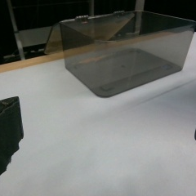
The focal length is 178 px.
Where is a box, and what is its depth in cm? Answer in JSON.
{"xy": [127, 52], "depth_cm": 27.9}
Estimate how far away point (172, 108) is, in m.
0.282
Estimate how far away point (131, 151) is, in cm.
21.5
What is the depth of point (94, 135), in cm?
23.7
